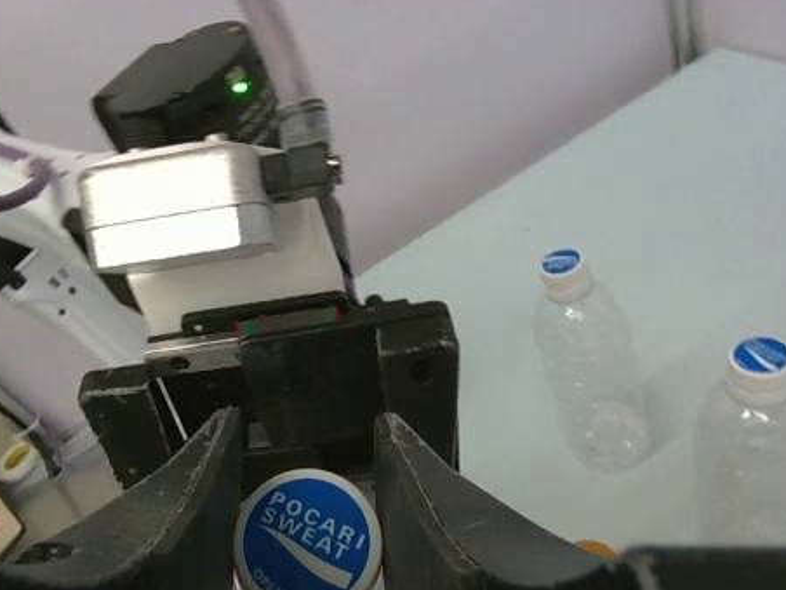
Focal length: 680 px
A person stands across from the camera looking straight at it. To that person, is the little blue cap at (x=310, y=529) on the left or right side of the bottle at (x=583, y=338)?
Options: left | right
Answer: right
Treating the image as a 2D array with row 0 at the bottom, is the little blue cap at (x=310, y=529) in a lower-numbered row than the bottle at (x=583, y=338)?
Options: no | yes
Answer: yes
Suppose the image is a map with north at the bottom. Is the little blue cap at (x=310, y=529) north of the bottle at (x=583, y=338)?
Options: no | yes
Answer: yes
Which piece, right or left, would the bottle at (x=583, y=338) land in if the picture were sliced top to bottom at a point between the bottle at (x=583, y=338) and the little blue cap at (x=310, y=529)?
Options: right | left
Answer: right
